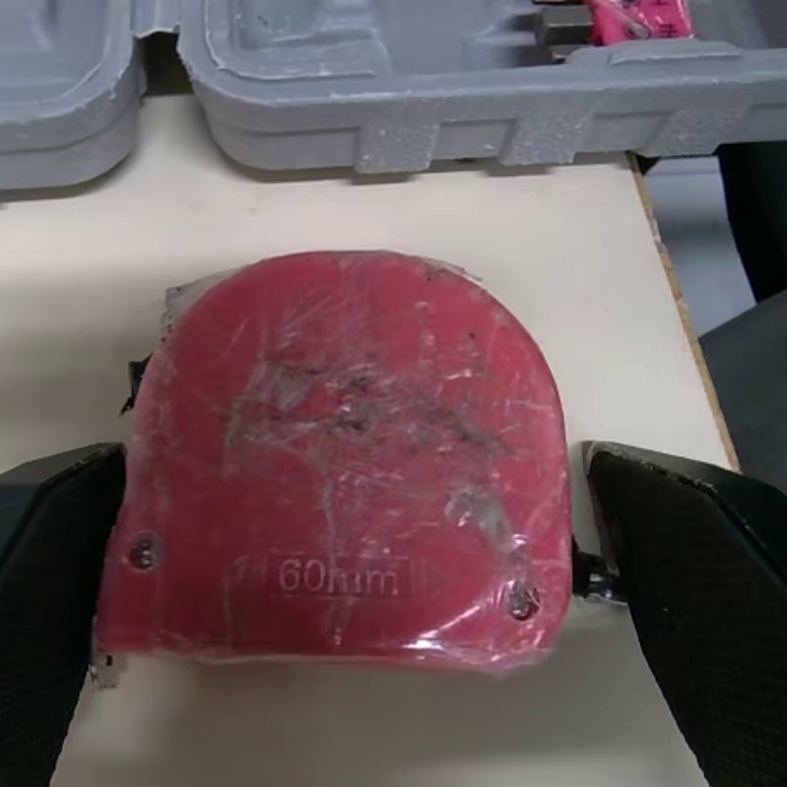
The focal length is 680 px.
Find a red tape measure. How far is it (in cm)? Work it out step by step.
Position in the image: (338, 467)
Endpoints: (130, 449), (565, 466)
Span in pixels = √((565 − 130)² + (466 − 449)²) = 435 px
Real span ≈ 5.5 cm
Distance from the camera = focal length × real span / span in pixels = 680 × 5.5 / 435 = 8.6 cm
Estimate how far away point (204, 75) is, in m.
0.103
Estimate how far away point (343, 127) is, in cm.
10.6
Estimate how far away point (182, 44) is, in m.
0.106
